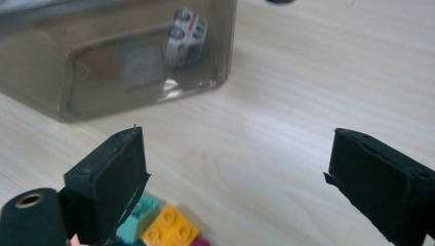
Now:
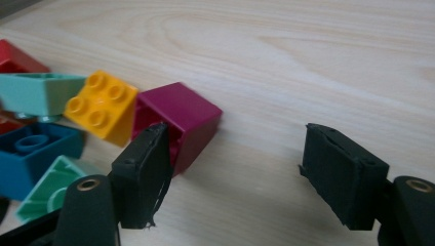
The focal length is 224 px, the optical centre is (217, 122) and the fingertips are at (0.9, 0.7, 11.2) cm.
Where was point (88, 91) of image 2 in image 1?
[162, 224]
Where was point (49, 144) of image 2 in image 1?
out of view
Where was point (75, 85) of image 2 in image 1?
[153, 213]
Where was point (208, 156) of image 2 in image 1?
out of view
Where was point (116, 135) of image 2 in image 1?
out of view
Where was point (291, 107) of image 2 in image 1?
out of view
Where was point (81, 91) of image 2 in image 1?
[156, 219]
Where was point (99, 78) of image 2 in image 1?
[171, 215]
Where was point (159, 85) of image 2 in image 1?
[210, 218]
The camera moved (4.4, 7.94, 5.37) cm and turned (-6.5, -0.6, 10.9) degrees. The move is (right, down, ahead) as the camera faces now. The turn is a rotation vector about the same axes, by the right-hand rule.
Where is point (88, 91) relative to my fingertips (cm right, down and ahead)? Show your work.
Same point in image 1: (162, 224)
Lens distortion: small
Without the rotation = (162, 224) rotated by (6.5, 0.6, -10.9) degrees = (184, 202)
Shift in y = 202 - 91 = 111 px
Pixels from centre = 202 - 122 = 80 px
Depth = (focal length × move down - pixels from centre × move ahead) / shift = (224 × 7.94 - 80 × 5.37) / 111 = (1778.56 - 429.6) / 111 = 1348.96 / 111 = 12.2 cm
Right of the camera = (x - centre x) × depth / focal length = (88 - 217) × 12.2 / 224 = -7.0 cm
Down from the camera = (y - centre y) × depth / focal length = (91 - 122) × 12.2 / 224 = -1.7 cm
From the fingertips = (right, down, depth) - fingertips = (-7.0, -1.7, 12.2) - (0.9, 0.7, 11.2) = (-7.9, -2.4, 1.0) cm
Between the fingers? no
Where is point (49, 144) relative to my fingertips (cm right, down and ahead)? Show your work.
Same point in image 1: out of view, so can't triangulate
Depth ≈ 12.0 cm
Right of the camera = (x - centre x) × depth / focal length = (49 - 217) × 12.0 / 224 = -9.0 cm
Down from the camera = (y - centre y) × depth / focal length = (144 - 122) × 12.0 / 224 = 1.2 cm
From the fingertips = (right, down, depth) - fingertips = (-9.0, 1.2, 12.0) - (0.9, 0.7, 11.2) = (-9.9, 0.5, 0.8) cm
Between the fingers? no
